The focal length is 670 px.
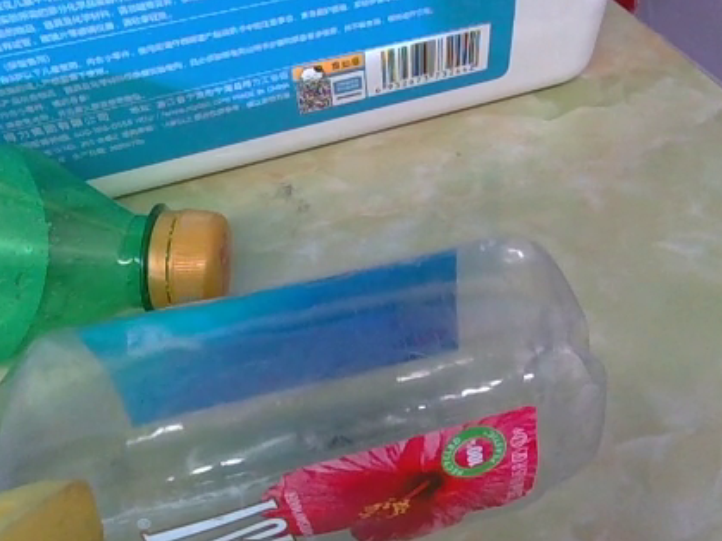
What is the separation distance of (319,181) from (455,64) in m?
0.067

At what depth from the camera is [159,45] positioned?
205mm

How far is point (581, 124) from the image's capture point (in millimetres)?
260

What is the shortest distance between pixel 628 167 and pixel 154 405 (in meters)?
0.188

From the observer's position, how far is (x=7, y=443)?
131mm

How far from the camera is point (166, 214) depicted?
18.8cm

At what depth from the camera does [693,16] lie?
1.169 ft

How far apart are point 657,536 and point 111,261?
153 millimetres

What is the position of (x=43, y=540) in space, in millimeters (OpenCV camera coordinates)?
(-39, 33, 87)

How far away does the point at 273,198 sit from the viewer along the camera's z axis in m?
0.246

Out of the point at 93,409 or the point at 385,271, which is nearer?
the point at 93,409

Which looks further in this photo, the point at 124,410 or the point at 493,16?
the point at 493,16

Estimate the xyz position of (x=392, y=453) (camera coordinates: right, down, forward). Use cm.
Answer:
(0.6, 3.4, 12.6)

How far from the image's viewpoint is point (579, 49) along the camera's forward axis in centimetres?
25.8

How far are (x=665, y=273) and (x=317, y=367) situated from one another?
130mm

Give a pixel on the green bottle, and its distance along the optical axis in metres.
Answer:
(2, 250), 0.170 metres

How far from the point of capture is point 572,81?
0.279 metres

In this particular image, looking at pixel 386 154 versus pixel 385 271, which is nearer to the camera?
pixel 385 271
